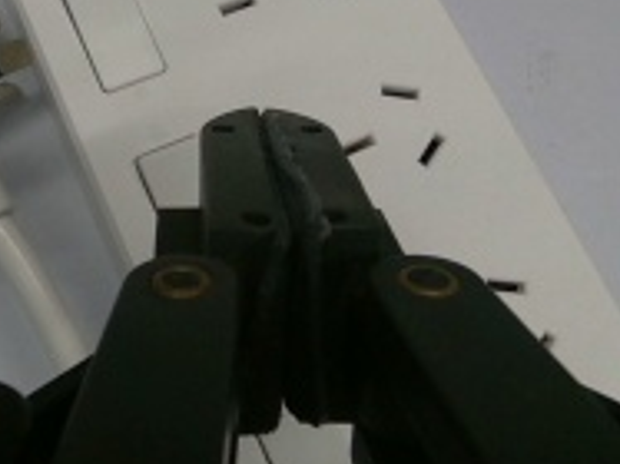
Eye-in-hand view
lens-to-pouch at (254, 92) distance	not in view
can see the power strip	yes
